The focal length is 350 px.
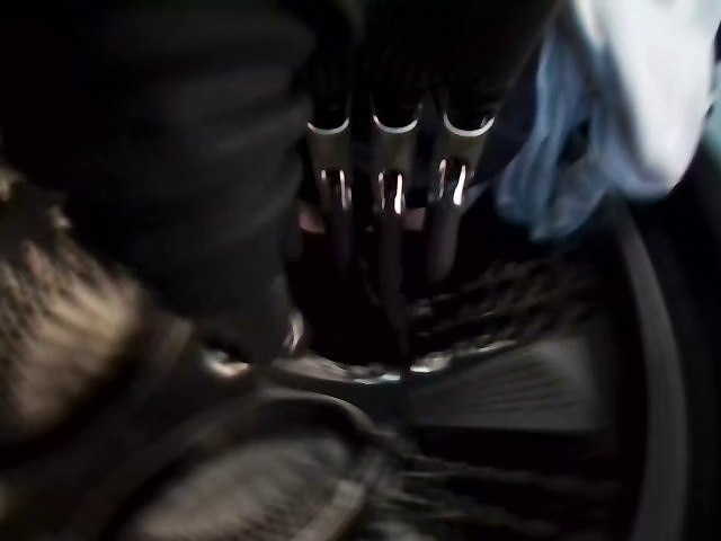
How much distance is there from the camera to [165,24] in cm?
4.7

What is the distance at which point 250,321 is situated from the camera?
10.5cm

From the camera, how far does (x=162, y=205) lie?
0.069 metres

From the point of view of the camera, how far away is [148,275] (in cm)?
8.2

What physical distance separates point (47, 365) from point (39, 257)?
53 millimetres

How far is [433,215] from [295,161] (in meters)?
0.080

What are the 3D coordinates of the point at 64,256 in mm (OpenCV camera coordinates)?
(-140, -16, 180)

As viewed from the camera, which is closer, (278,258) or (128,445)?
(278,258)

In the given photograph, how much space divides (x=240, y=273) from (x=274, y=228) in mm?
15

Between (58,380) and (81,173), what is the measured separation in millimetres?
154

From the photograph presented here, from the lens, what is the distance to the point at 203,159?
63 mm

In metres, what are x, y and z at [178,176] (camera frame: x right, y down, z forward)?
(-0.030, -0.020, 0.065)

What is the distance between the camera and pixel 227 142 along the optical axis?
0.063 m

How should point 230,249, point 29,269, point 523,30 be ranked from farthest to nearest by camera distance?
1. point 29,269
2. point 230,249
3. point 523,30

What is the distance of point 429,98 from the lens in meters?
0.099

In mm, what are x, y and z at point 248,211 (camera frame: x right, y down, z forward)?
(-20, -16, 76)

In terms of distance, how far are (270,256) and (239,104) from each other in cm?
3.8

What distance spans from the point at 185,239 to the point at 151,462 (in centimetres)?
17.4

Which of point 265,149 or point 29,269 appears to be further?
point 29,269

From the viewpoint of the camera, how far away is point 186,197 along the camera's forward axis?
69 millimetres

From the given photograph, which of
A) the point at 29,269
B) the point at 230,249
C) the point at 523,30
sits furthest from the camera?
the point at 29,269

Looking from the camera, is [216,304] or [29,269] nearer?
[216,304]

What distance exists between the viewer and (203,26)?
0.156 ft
